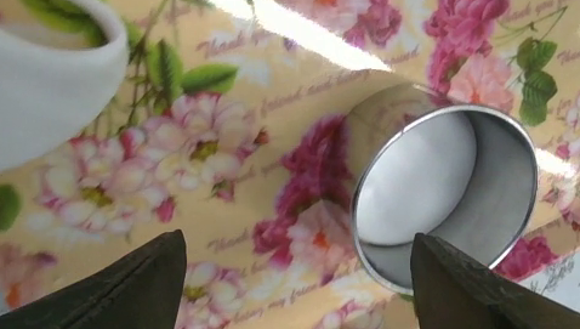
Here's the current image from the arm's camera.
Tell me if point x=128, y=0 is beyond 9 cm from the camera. yes
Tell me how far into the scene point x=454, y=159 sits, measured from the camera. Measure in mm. 202 mm
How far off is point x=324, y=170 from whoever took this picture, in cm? 19.2 cm
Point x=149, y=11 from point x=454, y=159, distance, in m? 0.123 m
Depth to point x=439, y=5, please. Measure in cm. 18.5 cm
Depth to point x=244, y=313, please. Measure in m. 0.205 m
